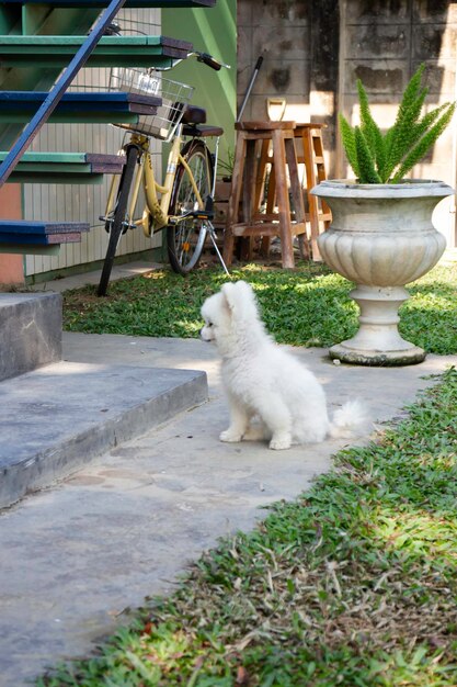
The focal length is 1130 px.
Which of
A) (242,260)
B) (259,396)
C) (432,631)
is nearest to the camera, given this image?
(432,631)

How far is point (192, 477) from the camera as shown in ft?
12.6

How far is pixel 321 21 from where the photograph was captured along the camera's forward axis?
10.7 m

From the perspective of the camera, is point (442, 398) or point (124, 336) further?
point (124, 336)

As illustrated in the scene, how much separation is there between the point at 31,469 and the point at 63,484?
6.6 inches

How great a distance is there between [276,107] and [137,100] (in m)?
6.09

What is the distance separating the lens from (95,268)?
29.5 feet

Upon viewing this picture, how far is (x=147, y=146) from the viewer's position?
790 centimetres

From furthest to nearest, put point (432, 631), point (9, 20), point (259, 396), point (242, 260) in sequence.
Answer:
1. point (242, 260)
2. point (9, 20)
3. point (259, 396)
4. point (432, 631)

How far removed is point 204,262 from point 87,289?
1931 mm

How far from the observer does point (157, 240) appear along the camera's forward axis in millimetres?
10000

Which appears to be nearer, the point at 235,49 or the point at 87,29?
the point at 87,29

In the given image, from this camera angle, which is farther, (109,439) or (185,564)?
(109,439)

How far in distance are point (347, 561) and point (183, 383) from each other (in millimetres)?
1894

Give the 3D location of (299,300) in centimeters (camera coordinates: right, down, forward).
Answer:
(47, -29, 745)

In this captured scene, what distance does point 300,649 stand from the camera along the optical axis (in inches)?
99.0

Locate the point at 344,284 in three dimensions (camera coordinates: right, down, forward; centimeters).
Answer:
(84, -43, 819)

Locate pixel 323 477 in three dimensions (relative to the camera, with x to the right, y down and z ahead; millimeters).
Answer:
(321, 453, 3799)

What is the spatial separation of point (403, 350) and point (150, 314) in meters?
1.89

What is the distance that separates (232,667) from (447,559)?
863 mm

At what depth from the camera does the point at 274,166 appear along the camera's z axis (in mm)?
9680

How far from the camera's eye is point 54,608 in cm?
274

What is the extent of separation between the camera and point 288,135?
9.39 meters
